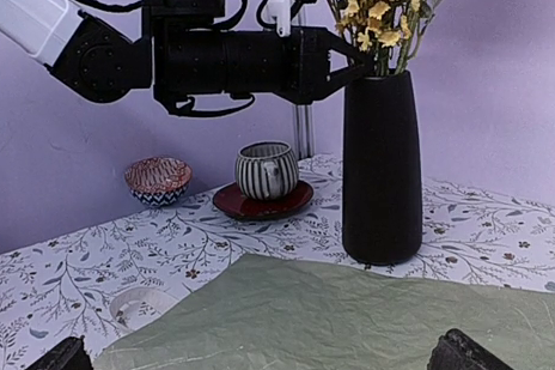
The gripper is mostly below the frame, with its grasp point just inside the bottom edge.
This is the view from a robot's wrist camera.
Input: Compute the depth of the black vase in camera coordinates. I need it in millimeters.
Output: In camera coordinates, the black vase has a depth of 406 millimetres.
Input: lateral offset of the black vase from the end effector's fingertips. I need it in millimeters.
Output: The left/right gap between the gripper fingers and the black vase measures 127 millimetres to the right.
